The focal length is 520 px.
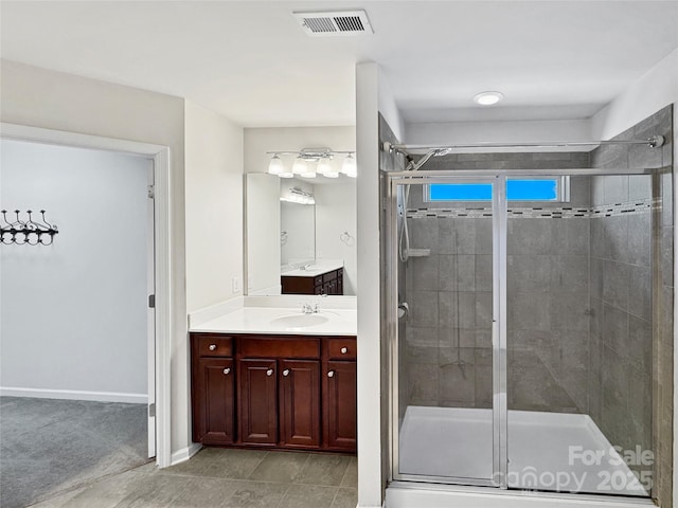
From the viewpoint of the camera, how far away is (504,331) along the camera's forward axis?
2.86m

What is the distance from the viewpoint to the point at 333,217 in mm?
4160

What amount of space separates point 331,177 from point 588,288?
6.86ft

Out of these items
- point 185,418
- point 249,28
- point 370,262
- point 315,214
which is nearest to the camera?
point 249,28

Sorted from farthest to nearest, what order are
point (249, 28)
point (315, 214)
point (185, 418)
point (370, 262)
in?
point (315, 214) > point (185, 418) > point (370, 262) > point (249, 28)

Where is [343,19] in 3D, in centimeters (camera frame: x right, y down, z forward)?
(2, -96, 214)

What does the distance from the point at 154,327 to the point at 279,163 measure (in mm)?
1609

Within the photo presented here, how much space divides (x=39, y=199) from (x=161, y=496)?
299 cm

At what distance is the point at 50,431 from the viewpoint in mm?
3902

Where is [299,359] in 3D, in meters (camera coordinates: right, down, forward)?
(-0.26, 0.69, 3.41)

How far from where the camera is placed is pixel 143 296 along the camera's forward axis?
4.51 meters

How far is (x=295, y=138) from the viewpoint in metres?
4.24

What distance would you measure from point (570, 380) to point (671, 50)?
1739mm

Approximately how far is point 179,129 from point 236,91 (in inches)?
18.8

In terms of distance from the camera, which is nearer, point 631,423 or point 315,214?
point 631,423

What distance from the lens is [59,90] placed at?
9.36 feet

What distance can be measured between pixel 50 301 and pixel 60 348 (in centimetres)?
44

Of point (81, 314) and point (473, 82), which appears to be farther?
point (81, 314)

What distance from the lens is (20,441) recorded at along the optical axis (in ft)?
12.2

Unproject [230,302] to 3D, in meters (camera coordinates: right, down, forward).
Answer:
(-0.85, 0.38, 4.07)

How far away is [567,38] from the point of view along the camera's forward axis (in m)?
2.34

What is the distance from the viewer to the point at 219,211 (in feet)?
12.9
